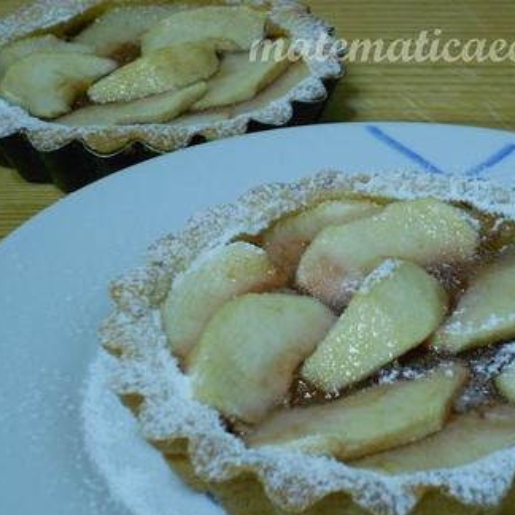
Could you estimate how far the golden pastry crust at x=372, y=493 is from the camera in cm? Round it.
Approximately 29 cm.
